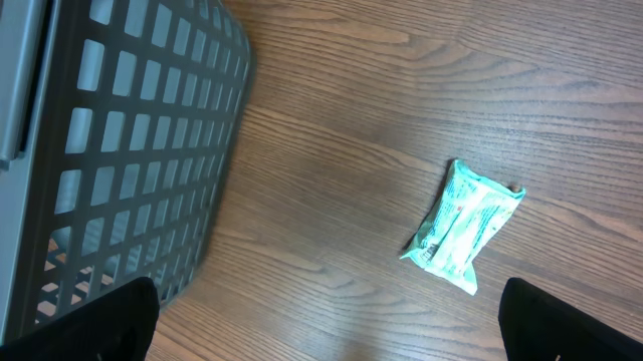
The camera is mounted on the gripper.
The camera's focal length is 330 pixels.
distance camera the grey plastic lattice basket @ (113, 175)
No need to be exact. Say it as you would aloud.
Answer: Twenty-one centimetres
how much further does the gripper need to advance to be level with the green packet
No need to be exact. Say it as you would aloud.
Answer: Twenty-two centimetres
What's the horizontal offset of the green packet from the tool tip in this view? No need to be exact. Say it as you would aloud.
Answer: Sixteen centimetres right
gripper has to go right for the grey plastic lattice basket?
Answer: No
